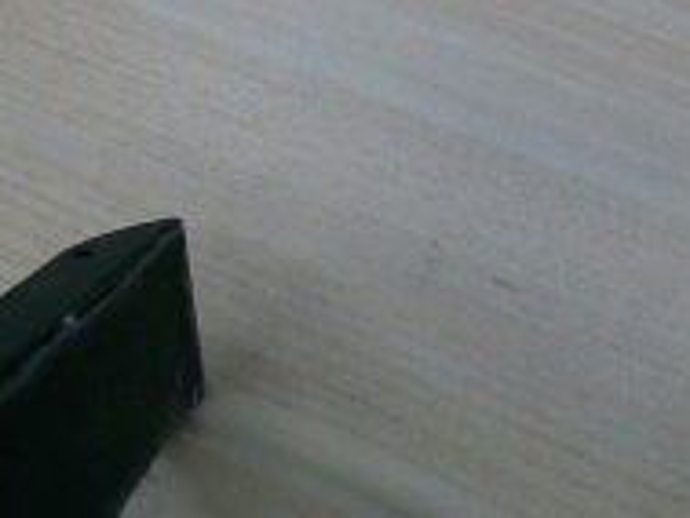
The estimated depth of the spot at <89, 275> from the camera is 3.0in.
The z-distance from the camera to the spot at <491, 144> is 4.3in.
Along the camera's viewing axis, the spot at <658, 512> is 3.4in out.
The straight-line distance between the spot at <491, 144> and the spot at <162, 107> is 1.9in.
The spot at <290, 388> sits 4.0in from the camera.
